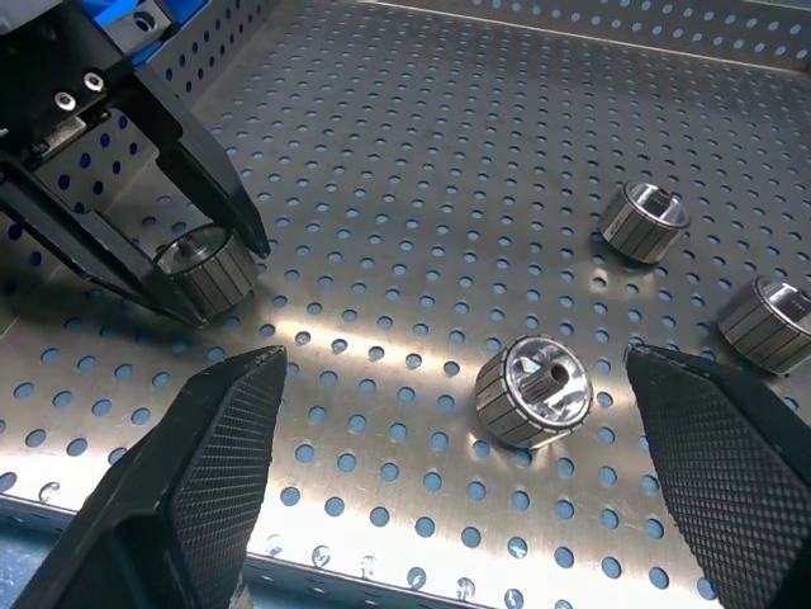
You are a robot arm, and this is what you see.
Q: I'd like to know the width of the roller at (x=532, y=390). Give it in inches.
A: About 1.7 inches, judging by the image.
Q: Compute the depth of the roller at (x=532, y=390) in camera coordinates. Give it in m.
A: Maybe 0.172 meters.
